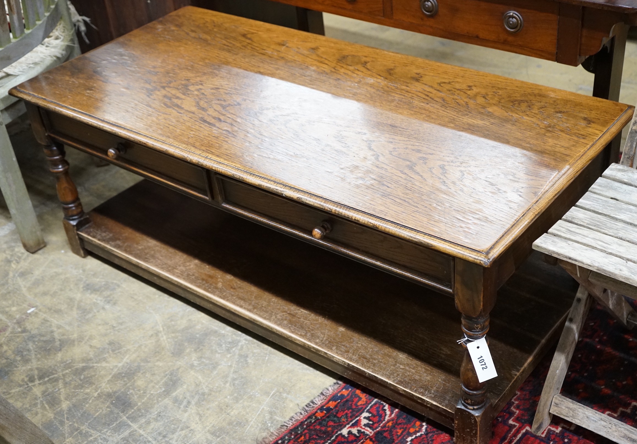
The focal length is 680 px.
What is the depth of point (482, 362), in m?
1.621
